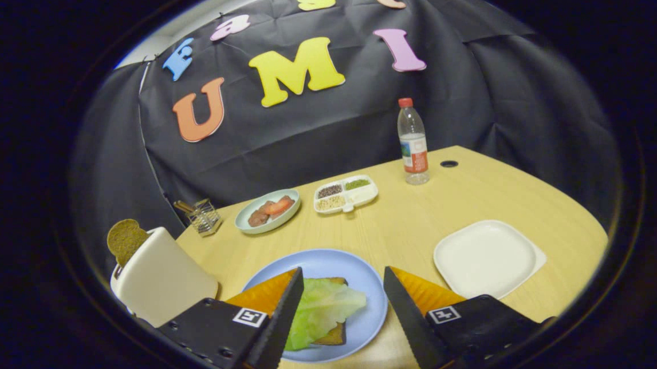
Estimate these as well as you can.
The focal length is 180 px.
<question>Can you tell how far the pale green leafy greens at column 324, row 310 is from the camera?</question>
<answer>Approx. 15.2 centimetres</answer>
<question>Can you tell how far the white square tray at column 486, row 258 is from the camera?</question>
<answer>Approx. 15.7 centimetres</answer>
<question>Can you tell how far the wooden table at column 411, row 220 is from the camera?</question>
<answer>Approx. 30.6 centimetres</answer>
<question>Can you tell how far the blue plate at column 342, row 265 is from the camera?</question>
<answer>Approx. 23.6 centimetres</answer>
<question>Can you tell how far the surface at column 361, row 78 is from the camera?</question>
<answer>Approx. 63.4 centimetres</answer>
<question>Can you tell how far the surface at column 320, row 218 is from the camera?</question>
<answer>Approx. 40.9 centimetres</answer>
